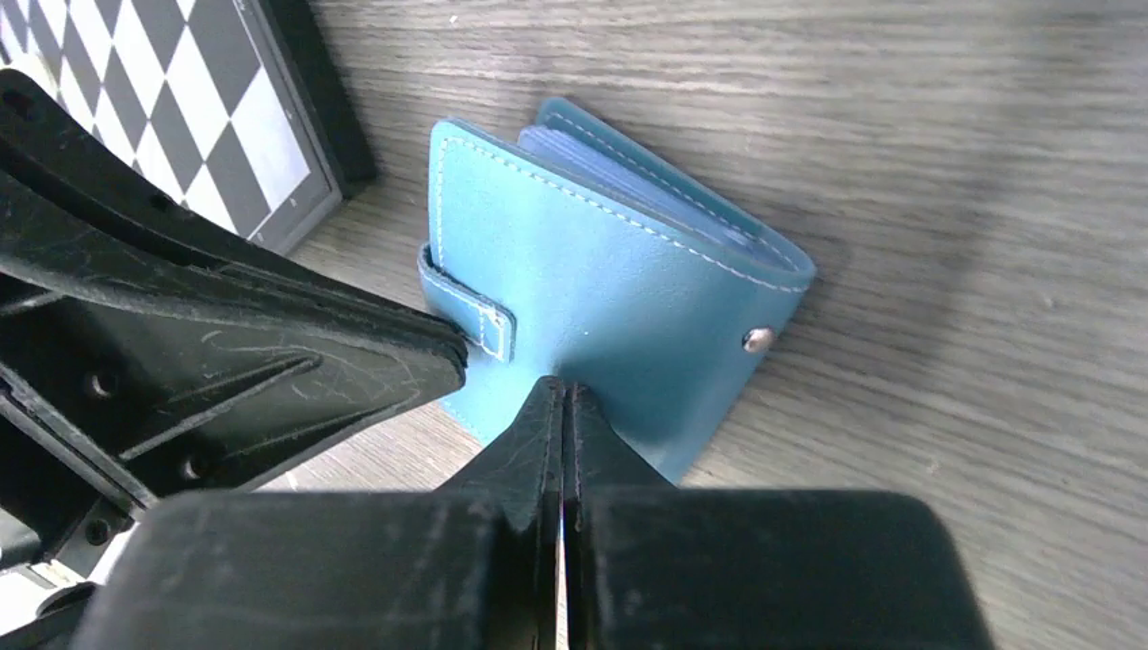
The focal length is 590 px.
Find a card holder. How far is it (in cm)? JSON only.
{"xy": [611, 280], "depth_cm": 12.0}
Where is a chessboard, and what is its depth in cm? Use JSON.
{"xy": [173, 77], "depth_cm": 22.1}
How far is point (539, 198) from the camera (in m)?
0.118
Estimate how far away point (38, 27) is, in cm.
30.3
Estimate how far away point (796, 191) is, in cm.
11.2
